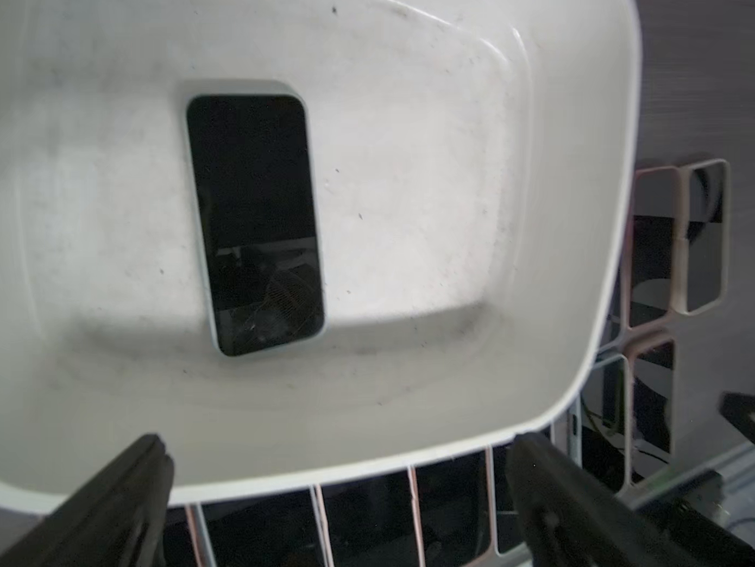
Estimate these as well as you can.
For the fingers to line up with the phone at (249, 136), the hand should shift 47mm left.
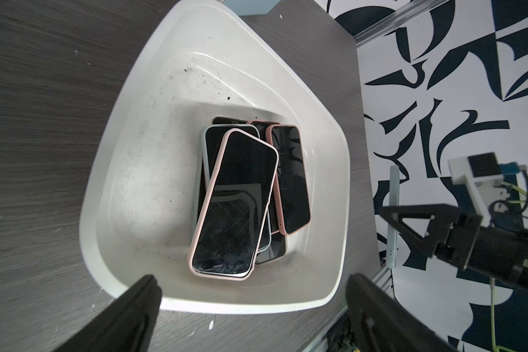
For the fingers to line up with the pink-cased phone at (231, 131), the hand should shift 18mm left.
